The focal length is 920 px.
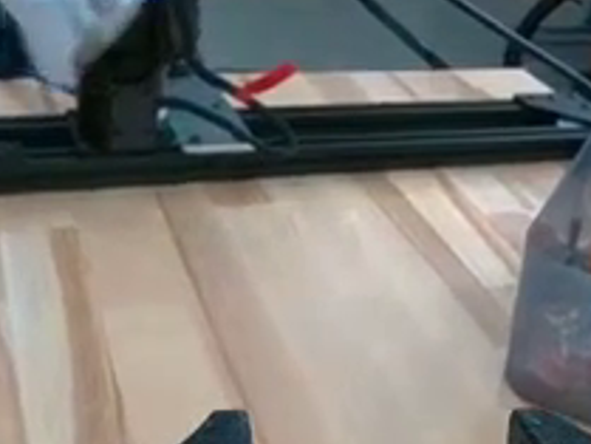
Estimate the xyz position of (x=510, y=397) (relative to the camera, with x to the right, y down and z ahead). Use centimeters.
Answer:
(10.6, 8.6, 44.3)

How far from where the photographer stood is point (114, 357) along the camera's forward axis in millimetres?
440

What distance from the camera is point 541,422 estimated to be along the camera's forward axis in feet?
0.33

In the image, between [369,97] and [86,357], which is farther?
[369,97]

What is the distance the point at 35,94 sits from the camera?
26.73 inches

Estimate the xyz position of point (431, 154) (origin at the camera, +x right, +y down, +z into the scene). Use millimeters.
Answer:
(97, -47, 660)

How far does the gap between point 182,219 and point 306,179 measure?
0.336 ft

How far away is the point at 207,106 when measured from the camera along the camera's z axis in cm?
64.3

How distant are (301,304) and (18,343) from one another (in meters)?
0.15

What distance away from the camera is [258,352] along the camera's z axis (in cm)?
45.6

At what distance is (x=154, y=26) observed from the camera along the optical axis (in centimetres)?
56.3

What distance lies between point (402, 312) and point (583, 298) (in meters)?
0.12

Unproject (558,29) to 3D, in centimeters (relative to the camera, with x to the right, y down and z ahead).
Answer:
(100.7, -72.8, 355.5)

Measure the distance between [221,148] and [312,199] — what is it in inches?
2.65

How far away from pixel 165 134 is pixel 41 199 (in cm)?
9.1

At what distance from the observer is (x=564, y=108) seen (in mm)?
729

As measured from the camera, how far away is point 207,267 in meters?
0.52

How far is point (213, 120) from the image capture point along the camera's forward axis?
0.63 metres

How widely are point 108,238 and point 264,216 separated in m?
0.10
